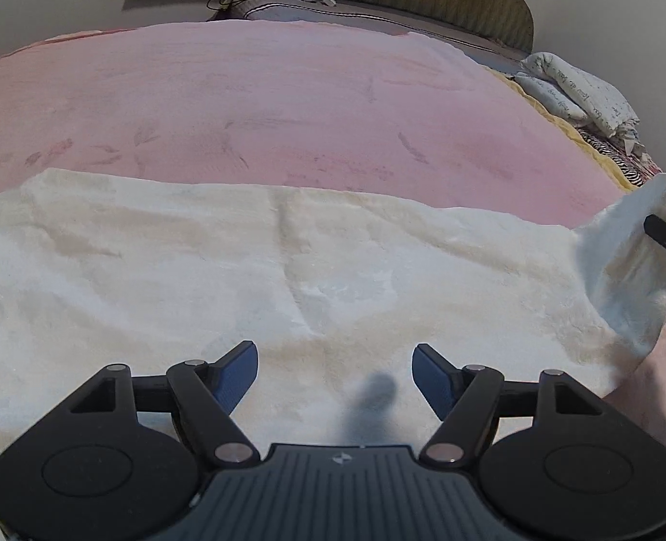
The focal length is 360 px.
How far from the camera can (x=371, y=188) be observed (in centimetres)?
28.1

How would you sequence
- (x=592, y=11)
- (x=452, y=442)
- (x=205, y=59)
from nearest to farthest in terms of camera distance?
(x=452, y=442) → (x=205, y=59) → (x=592, y=11)

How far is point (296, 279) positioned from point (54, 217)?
0.516 feet

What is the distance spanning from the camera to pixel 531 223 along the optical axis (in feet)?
0.996

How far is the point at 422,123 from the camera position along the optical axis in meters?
0.385

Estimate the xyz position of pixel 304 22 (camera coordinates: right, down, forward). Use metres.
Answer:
(-0.061, -0.496, 0.599)

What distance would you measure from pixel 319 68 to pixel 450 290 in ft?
1.214

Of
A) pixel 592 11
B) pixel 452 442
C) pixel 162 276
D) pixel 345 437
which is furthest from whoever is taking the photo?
pixel 592 11

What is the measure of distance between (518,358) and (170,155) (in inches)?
11.28

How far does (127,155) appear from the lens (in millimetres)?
245

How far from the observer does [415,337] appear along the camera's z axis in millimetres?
192

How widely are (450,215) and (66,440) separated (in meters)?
0.269

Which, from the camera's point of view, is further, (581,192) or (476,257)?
(581,192)

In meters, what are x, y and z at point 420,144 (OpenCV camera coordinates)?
(0.090, -0.129, 0.349)

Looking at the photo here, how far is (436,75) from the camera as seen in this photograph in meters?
0.533

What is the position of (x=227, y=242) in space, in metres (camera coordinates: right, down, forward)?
(-0.061, -0.016, 0.204)

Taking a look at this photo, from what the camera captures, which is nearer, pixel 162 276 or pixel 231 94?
pixel 162 276

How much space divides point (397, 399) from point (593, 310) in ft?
0.600

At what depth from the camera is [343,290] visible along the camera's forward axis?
0.202 metres

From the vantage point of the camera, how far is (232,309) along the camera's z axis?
0.178m

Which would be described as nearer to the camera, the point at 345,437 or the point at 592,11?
the point at 345,437

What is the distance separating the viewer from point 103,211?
0.186m

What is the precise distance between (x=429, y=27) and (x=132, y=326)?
170.5 centimetres
